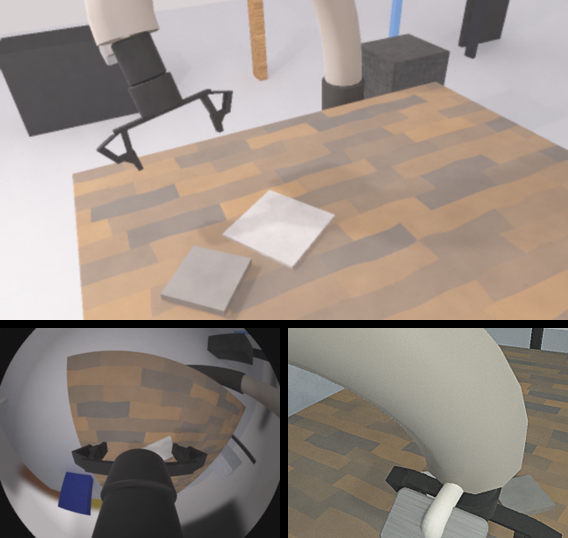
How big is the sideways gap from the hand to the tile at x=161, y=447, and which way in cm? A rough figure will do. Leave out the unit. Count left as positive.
-7
